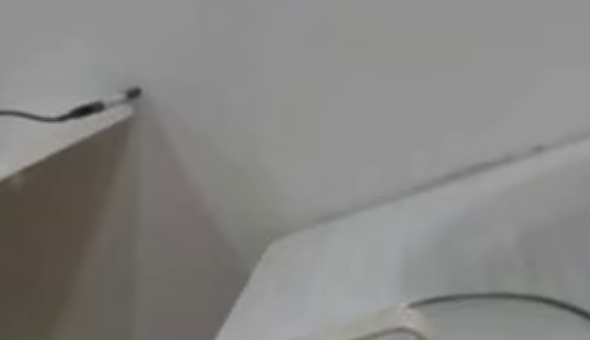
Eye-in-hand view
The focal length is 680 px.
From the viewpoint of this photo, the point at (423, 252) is 59.2 centimeters away.
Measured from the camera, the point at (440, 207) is 69.1 centimeters away.
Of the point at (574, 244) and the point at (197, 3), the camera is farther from the point at (197, 3).
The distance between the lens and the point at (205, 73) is 79.3 centimeters.
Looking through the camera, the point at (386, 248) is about 64.0 centimeters away.
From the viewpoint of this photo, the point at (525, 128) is 73.3 centimeters away.
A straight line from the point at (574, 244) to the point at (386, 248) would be 19.2 centimeters long.
